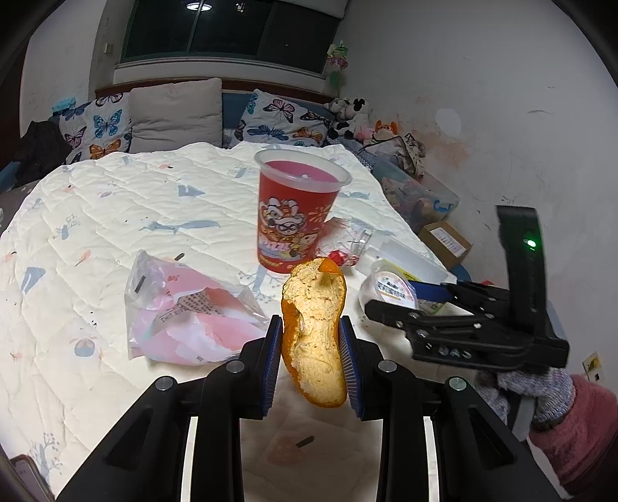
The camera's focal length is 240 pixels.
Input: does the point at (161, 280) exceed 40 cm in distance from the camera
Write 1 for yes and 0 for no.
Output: 0
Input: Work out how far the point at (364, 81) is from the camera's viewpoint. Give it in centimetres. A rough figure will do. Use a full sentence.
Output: From where the picture was taken, the point at (364, 81) is about 145 cm away.
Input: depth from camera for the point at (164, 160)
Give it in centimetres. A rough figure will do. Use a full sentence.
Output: The photo places the point at (164, 160) at a depth of 38 cm.
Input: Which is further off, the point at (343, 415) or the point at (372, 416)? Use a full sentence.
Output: Of the point at (343, 415) and the point at (372, 416), the one with the larger depth is the point at (343, 415).
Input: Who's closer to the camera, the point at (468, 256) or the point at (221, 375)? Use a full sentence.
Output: Of the point at (468, 256) and the point at (221, 375), the lower depth value goes to the point at (221, 375).
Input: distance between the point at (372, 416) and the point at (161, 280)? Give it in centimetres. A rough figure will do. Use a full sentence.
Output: The point at (161, 280) lies at a distance from the point at (372, 416) of about 16 cm.
